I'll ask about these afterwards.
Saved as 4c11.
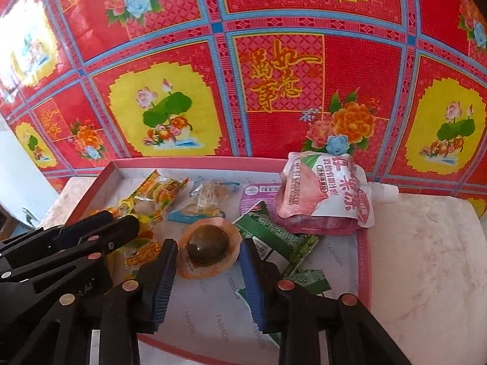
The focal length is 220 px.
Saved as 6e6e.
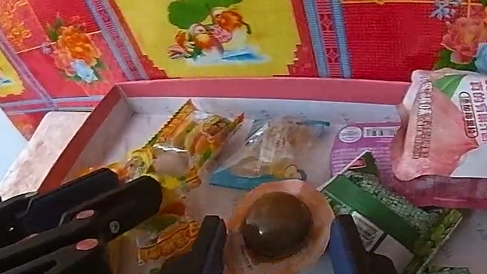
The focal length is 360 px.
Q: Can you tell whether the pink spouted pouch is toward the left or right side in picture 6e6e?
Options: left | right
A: right
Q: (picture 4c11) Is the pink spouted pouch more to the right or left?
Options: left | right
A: right
